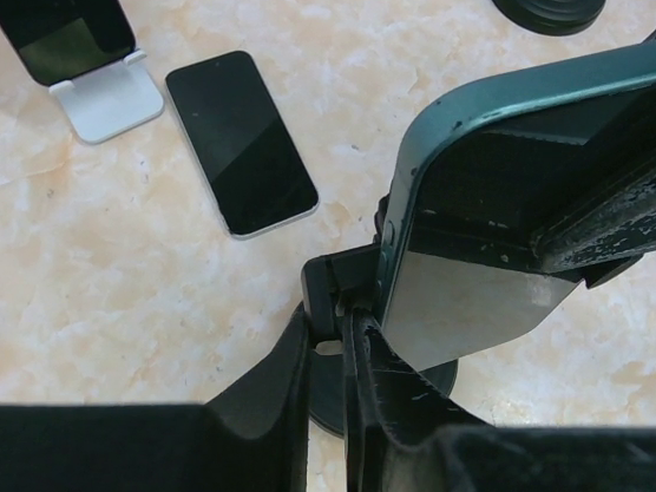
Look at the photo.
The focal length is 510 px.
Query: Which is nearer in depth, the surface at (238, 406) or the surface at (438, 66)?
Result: Going with the surface at (238, 406).
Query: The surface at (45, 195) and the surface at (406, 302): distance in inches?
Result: Straight line: 12.5 in.
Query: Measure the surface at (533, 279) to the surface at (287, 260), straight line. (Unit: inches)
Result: Approximately 9.3 in.
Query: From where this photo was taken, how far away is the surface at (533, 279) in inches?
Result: Somewhere near 5.6 in.
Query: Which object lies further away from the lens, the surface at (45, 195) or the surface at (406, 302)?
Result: Looks like the surface at (45, 195).
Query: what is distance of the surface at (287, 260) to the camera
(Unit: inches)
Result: Around 14.2 in.
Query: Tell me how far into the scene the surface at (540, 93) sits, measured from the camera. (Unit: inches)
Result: Close to 2.9 in.
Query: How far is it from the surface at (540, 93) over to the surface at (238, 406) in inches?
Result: About 2.5 in.
